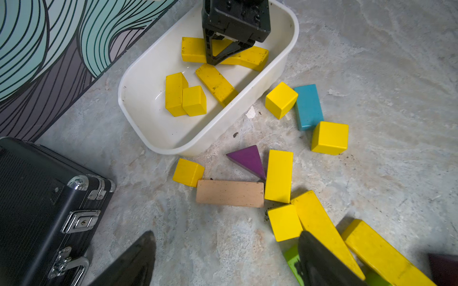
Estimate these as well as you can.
Prompt: In the left-right direction, how far is the white tub at <148, 111> from the fingers?
Response: left: 13 centimeters

Prompt: How far in front of the tool tip does the white tub at <148, 111> sit along the tool axis, ignoring sideways offset?
Response: 21 centimeters

